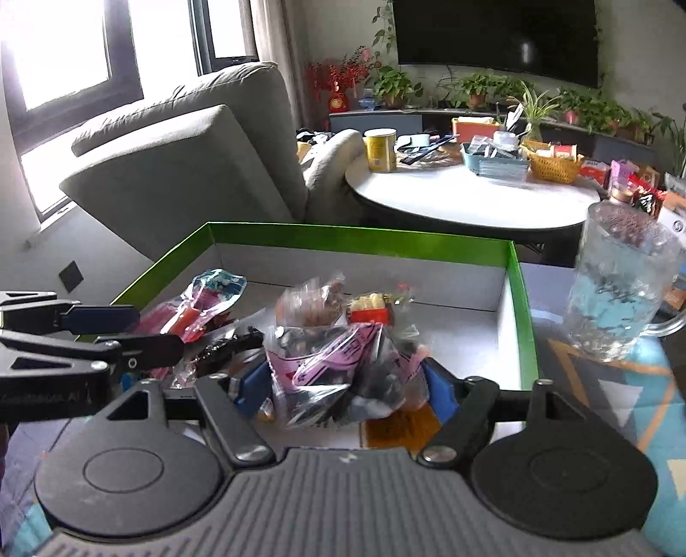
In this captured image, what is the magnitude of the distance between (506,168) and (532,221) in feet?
0.762

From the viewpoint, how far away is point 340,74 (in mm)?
1992

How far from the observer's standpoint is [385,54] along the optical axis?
6.228ft

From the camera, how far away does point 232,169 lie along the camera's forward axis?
47.0cm

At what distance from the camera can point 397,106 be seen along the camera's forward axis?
200.8 cm

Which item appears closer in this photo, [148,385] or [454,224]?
[148,385]

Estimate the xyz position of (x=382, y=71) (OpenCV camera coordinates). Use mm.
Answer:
(257, -1525, 1894)

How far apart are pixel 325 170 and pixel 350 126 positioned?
165.3cm

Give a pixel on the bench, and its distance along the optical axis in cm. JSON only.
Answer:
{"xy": [609, 385], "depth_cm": 16.8}

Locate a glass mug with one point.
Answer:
(621, 291)

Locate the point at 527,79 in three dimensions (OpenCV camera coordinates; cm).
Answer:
(133.6, -152.0, 170.5)

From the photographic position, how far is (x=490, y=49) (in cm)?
165.0

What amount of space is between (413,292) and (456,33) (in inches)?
94.12

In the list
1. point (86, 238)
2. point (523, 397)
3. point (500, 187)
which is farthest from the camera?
point (86, 238)

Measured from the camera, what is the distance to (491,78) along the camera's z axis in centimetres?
171.7

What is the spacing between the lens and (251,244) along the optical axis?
0.938 ft

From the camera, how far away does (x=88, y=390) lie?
85 mm

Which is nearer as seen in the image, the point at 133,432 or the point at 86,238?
the point at 133,432

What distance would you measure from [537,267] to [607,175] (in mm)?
2276
